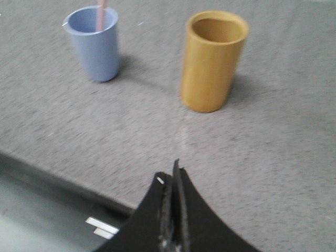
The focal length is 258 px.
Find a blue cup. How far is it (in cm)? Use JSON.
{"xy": [94, 46], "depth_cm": 39.6}
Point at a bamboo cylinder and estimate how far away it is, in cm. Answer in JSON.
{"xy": [212, 63], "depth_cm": 34.4}
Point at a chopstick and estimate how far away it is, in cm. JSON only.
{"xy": [101, 11], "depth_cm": 35.3}
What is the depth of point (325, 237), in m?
0.306
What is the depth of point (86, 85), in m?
0.467
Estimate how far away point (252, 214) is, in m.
0.322
